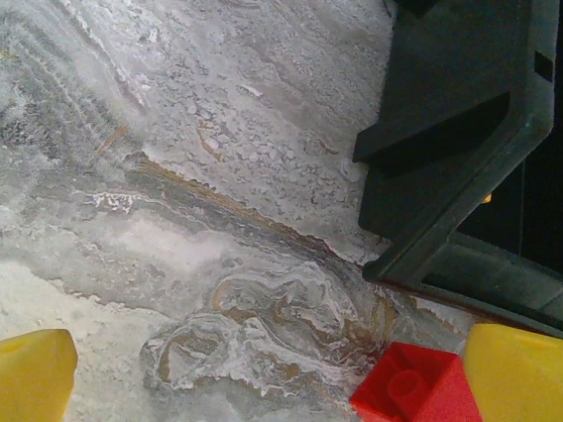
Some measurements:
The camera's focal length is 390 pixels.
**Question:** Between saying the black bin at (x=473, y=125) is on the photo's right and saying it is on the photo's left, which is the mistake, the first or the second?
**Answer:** The second

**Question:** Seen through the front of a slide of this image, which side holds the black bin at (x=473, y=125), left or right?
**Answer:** Right

